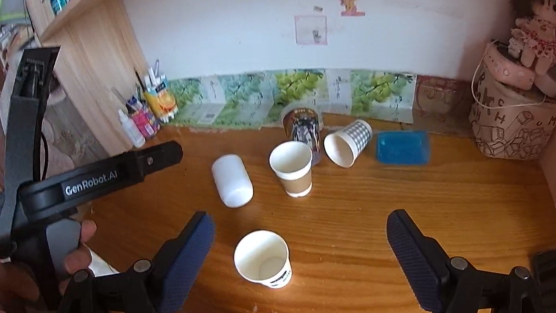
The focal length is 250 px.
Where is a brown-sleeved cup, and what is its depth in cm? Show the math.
Position in the image: (293, 168)
Opposite edges: (290, 140), (290, 195)
Size in the image = 195 - 140 = 55 px
Physical size ≈ 9.8 cm
Distance = focal length × physical size / size in the image = 250 × 9.8 / 55 = 44.5 cm
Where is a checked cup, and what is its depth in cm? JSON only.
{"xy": [348, 142], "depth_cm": 43.8}
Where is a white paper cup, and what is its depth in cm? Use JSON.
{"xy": [264, 259], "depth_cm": 36.2}
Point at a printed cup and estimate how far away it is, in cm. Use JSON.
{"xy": [304, 125], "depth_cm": 48.1}
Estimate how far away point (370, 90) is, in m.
0.569
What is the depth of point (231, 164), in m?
0.456
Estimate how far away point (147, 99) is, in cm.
62.6
